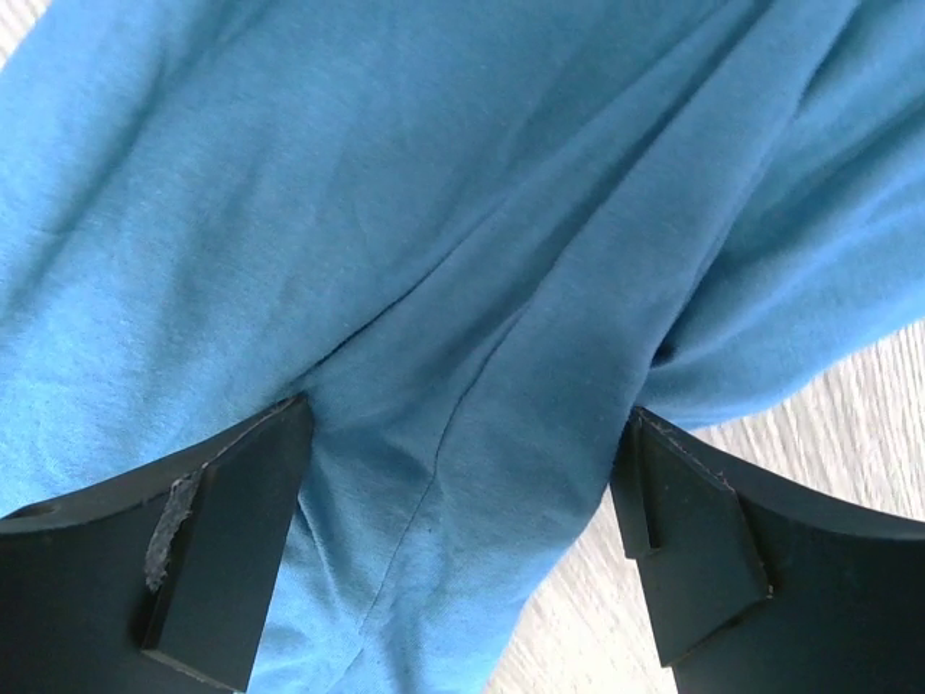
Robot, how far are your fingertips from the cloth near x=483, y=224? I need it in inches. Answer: It measures 2.0 inches.
